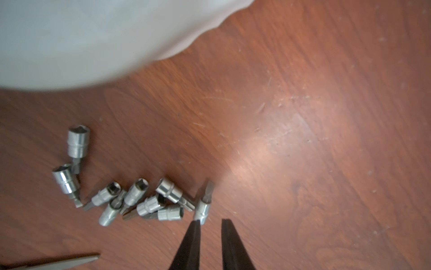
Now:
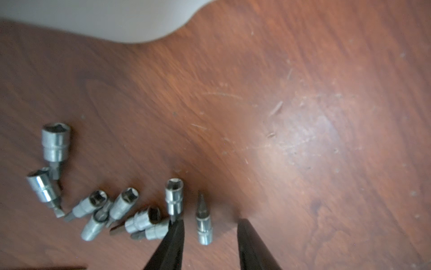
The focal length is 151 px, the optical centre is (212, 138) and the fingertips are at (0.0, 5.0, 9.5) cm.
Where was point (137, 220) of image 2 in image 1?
[147, 204]
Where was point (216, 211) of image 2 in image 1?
[214, 195]
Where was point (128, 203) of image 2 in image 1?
[141, 191]
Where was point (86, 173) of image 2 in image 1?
[102, 167]
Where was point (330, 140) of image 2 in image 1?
[303, 132]
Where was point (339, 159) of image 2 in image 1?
[311, 148]
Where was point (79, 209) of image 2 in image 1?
[98, 198]
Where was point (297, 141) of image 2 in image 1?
[277, 134]
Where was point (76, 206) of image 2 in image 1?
[94, 196]
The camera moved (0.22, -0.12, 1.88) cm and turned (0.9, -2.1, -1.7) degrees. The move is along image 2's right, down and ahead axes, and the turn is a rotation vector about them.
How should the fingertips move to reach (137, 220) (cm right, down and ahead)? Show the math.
In image 1: (147, 204)
Lens distortion: small
Corrected for the turn = (147, 204) rotated by (-0.9, 2.1, 1.7) degrees = (151, 204)
Disparity in y = 204 - 220 = -16 px
Pixels from centre = 204 - 138 = 66 px
Depth = (focal length * move down - pixels from centre * move ahead) / disparity = (151 * (-0.12) - 66 * 1.88) / (-16) = (-18.12 - 124.08) / (-16) = -142.2 / (-16) = 8.9 cm
Right of the camera ≈ -4.4 cm
Down from the camera ≈ 4.5 cm
From the fingertips = (right, down, depth) - fingertips = (-4.4, 4.5, 8.9) - (0.0, 5.0, 9.5) = (-4.4, -0.5, -0.6) cm
If I closed now, would that point be between the fingertips? maybe
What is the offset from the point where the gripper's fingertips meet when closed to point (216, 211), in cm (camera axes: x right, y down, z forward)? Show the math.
In image 1: (214, 195)
Lens distortion: small
Corrected for the turn = (214, 195) rotated by (-0.9, 2.1, 1.7) degrees = (218, 198)
Disparity in y = 198 - 211 = -13 px
Pixels from centre = 198 - 138 = 60 px
Depth = (focal length * move down - pixels from centre * move ahead) / disparity = (151 * (-0.12) - 60 * 1.88) / (-13) = (-18.12 - 112.8) / (-13) = -130.92 / (-13) = 10.1 cm
Right of the camera ≈ 0.3 cm
Down from the camera ≈ 4.6 cm
From the fingertips = (right, down, depth) - fingertips = (0.3, 4.6, 10.1) - (0.0, 5.0, 9.5) = (0.3, -0.4, 0.6) cm
If I closed now, would that point be between the fingertips? maybe
